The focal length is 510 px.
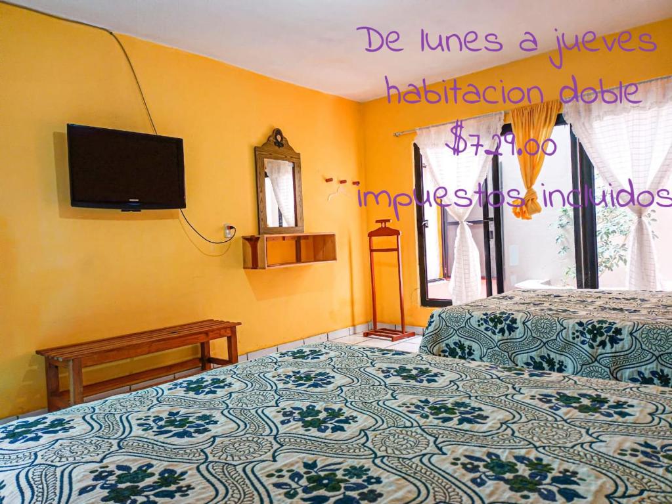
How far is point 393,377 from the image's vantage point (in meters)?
1.69

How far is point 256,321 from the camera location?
14.4 feet

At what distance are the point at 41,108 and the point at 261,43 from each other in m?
1.58

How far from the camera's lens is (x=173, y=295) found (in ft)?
12.4

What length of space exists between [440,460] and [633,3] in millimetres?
3640

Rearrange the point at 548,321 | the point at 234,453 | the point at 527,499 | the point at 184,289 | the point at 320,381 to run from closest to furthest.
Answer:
the point at 527,499, the point at 234,453, the point at 320,381, the point at 548,321, the point at 184,289

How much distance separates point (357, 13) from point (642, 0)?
6.25ft

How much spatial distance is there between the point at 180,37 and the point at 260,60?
2.38 ft

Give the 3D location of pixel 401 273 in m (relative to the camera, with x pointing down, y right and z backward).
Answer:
(0.22, 0.69, -5.28)

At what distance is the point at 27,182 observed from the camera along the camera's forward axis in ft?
10.1

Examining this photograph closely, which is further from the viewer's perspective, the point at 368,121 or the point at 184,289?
the point at 368,121

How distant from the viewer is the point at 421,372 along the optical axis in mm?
1737

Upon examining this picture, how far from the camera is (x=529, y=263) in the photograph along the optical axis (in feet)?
15.1

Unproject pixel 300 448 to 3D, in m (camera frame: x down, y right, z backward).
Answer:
(0.44, -0.08, -1.14)

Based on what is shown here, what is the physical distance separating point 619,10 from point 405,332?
3.29 metres

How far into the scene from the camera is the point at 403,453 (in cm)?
109

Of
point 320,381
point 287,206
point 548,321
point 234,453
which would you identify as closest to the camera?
point 234,453

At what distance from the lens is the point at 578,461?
1007 millimetres

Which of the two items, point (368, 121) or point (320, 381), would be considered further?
point (368, 121)

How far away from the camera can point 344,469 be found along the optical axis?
1021 mm

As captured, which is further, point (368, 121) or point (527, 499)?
point (368, 121)

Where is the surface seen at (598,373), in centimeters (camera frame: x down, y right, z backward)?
(54, 117, -226)

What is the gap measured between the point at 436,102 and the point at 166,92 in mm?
2587
